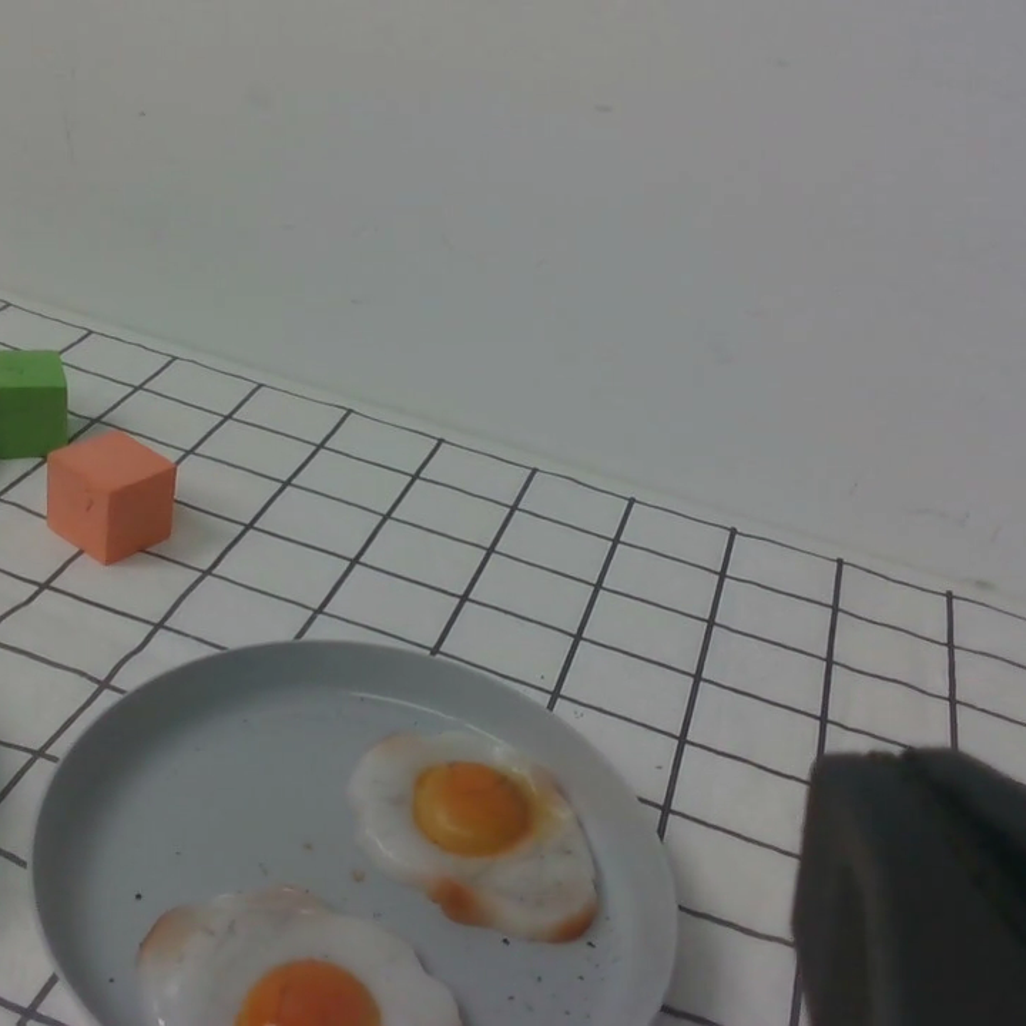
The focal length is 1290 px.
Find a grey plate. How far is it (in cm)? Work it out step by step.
Location: (208, 771)
Edge pixels: (34, 832), (656, 832)
Apparent size = 656 - 34 = 622 px
Physical size ≈ 18.8 cm
Distance = focal length * physical size / apparent size = 1290 * 18.8 / 622 = 39.0 cm
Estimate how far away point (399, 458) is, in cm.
61.2
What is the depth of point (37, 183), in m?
0.655
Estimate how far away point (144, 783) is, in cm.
41.1
